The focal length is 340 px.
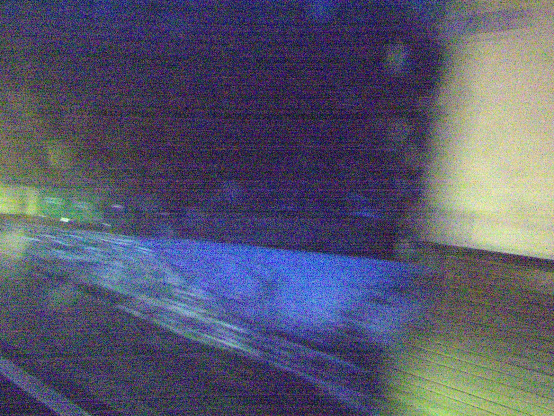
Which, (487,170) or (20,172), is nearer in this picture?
(487,170)

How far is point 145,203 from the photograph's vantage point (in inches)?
568

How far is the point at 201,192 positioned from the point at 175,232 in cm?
218

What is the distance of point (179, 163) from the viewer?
16.3 metres

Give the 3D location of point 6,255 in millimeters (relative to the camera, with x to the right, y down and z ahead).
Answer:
(-5566, 947, 7275)

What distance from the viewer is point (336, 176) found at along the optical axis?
12.8 meters

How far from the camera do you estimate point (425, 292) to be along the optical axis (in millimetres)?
7214

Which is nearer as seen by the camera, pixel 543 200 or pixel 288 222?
pixel 543 200

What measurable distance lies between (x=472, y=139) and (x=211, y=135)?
49.2ft

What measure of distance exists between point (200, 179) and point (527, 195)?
1411 centimetres

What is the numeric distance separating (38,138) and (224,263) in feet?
46.2

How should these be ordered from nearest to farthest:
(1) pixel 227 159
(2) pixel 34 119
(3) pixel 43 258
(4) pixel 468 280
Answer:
(4) pixel 468 280 < (3) pixel 43 258 < (1) pixel 227 159 < (2) pixel 34 119

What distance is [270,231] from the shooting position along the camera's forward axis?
13632 millimetres

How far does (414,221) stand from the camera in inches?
513

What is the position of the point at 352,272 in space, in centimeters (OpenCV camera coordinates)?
(199, 164, 891)

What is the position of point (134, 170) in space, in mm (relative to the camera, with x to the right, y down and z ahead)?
(-5805, -1471, 14230)

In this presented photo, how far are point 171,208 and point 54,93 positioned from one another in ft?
26.7

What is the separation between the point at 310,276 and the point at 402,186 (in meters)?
7.02

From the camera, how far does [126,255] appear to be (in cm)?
843

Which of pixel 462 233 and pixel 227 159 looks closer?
pixel 462 233

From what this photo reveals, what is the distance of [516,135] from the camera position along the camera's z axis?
3115 millimetres

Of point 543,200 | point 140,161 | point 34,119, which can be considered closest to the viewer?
point 543,200

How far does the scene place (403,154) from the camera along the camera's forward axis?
1606 cm
